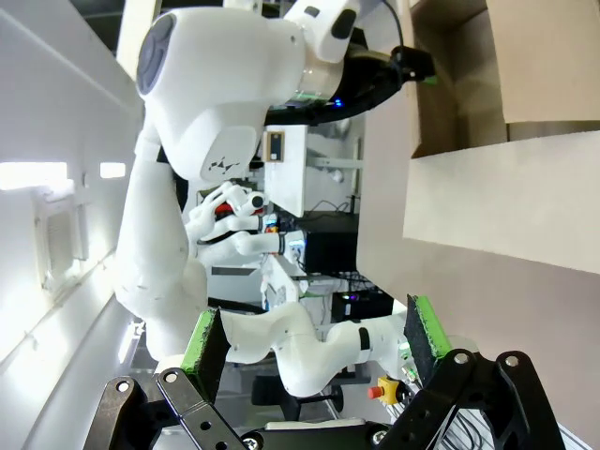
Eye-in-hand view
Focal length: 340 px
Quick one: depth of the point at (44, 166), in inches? 81.0 inches
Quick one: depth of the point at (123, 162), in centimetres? 418.1 centimetres
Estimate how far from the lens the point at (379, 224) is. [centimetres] 81.2 centimetres
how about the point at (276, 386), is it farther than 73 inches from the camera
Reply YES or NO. YES
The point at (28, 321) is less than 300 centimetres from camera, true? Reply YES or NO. YES
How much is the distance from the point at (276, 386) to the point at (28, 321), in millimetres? 2330 millimetres
